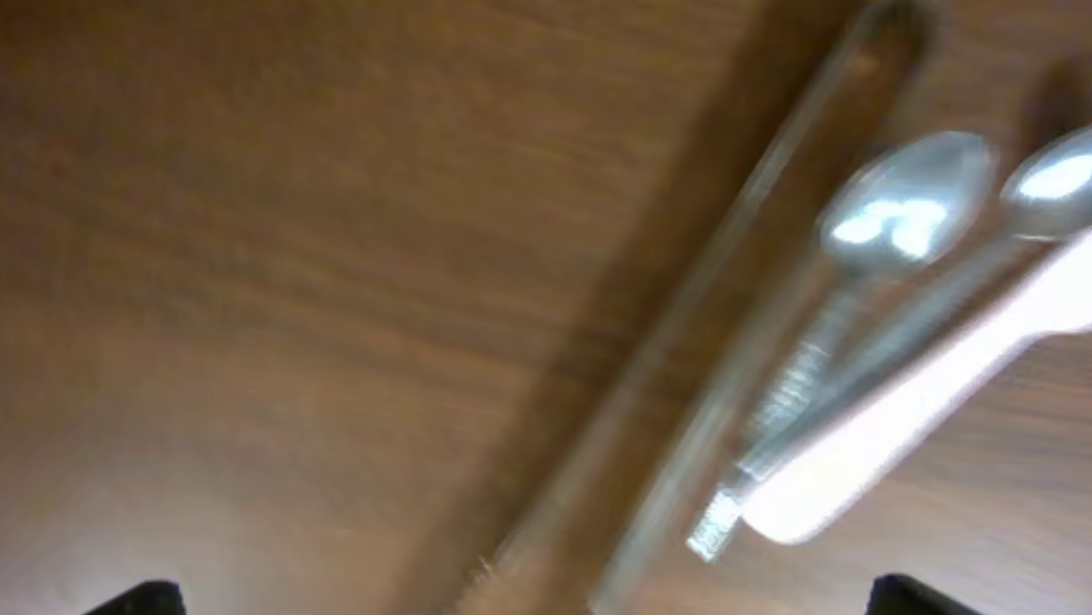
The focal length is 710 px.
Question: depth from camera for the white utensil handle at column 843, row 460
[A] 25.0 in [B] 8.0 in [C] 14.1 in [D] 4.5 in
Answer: B

